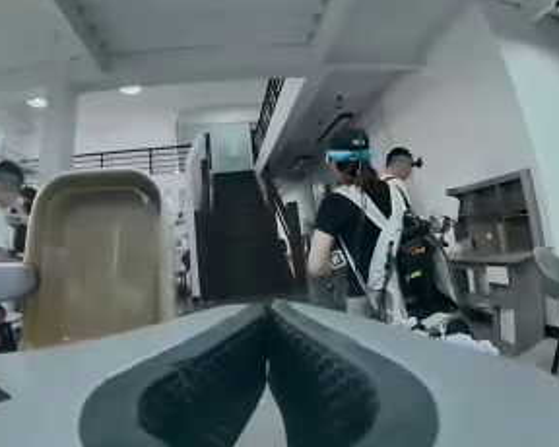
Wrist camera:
Depth reading at point (476, 280)? Roughly is fine.
9 ft.

Estimate depth: point (63, 24). Roughly is fine.
5 ft.

distance camera point (402, 30)
Roughly is fine.
8 ft.

Measure point (402, 30) to point (140, 125), straight line. Roughly is fine.
15 ft.

Depth check: which is nearer the camera, point (294, 103) or point (140, 125)?
Point (294, 103).

What's the straight distance from point (482, 160) over to point (63, 24)? Roughly is fine.
12 ft.

Please tell me the depth of point (132, 43) as seen from the camera. Roughly is fine.
7 ft.

